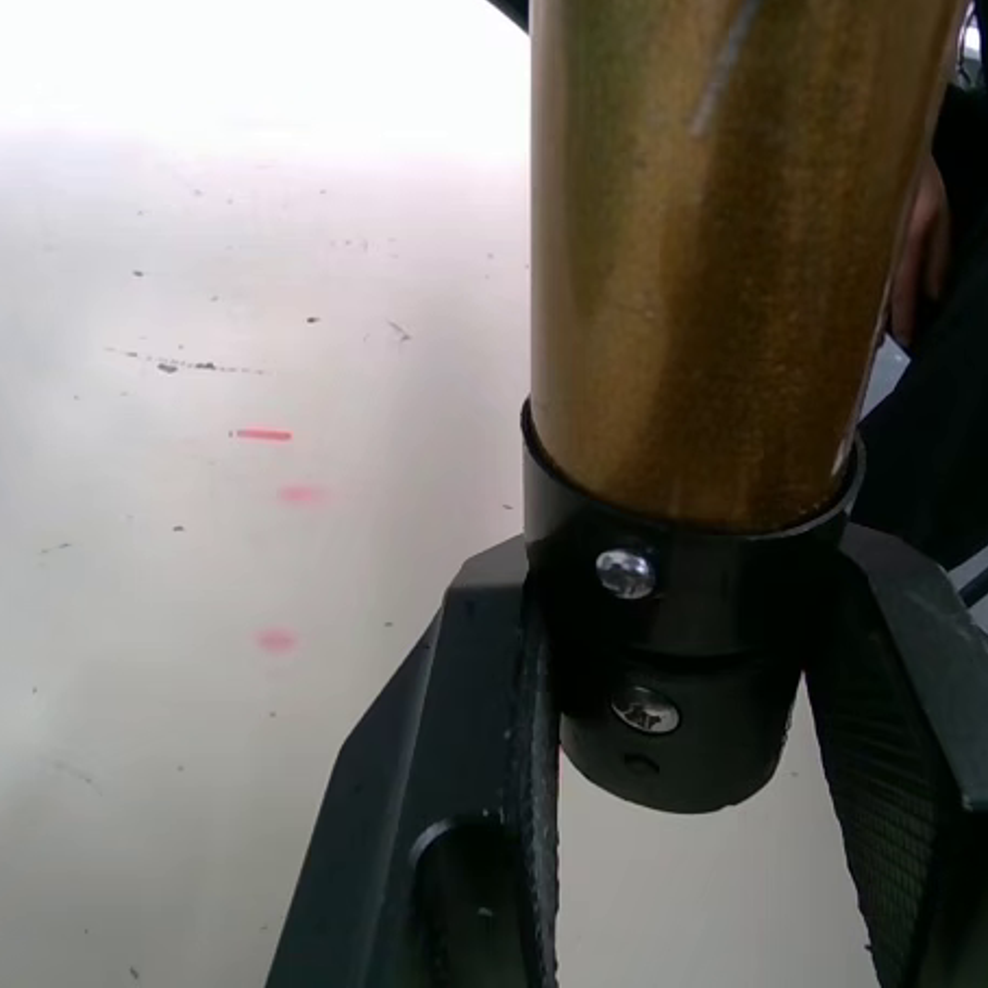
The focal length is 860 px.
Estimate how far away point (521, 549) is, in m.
0.086
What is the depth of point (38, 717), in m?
0.129
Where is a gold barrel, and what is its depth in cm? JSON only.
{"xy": [736, 94], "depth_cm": 5.5}
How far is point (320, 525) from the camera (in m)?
0.166
